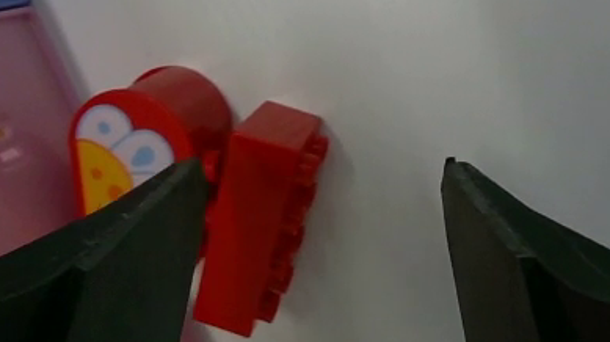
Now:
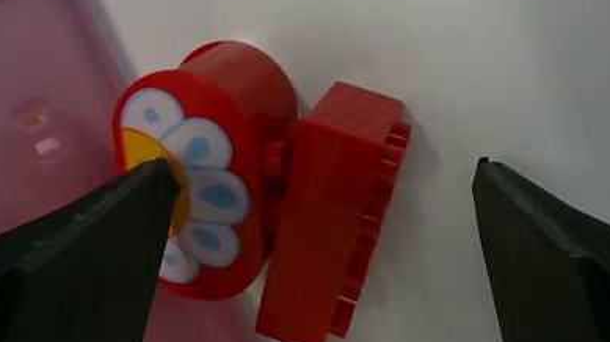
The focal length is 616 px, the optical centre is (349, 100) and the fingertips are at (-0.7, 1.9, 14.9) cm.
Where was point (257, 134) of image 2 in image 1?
[197, 145]
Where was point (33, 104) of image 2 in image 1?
out of view
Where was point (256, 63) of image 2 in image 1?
[198, 85]
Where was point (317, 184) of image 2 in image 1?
[246, 187]
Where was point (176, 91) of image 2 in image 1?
[126, 107]
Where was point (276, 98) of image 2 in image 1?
[214, 114]
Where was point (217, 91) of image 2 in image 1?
[162, 108]
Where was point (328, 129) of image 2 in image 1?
[257, 141]
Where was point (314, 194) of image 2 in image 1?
[243, 196]
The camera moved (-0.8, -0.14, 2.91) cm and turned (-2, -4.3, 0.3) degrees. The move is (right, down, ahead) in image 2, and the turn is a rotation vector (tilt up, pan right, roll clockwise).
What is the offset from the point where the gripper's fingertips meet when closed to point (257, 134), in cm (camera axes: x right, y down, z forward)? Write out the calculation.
In image 1: (197, 145)
Lens distortion: small, but the shift is too small to rely on once the turn is undone
Depth by eye: about 14.6 cm
Right of the camera = (x - centre x) * depth / focal length = (257 - 349) * 14.6 / 616 = -2.2 cm
Down from the camera = (y - centre y) * depth / focal length = (134 - 100) * 14.6 / 616 = 0.8 cm
From the fingertips = (right, down, depth) - fingertips = (-2.2, 0.8, 14.6) - (-0.7, 1.9, 14.9) = (-1.5, -1.1, -0.3) cm
Between the fingers? maybe
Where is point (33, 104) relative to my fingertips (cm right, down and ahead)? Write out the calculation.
In image 1: out of view, so can't triangulate
Depth by eye: about 15.0 cm
Right of the camera = (x - centre x) * depth / focal length = (33 - 349) * 15.0 / 616 = -7.7 cm
Down from the camera = (y - centre y) * depth / focal length = (104 - 100) * 15.0 / 616 = 0.1 cm
From the fingertips = (right, down, depth) - fingertips = (-7.7, 0.1, 15.0) - (-0.7, 1.9, 14.9) = (-7.0, -1.8, 0.1) cm
Between the fingers? no
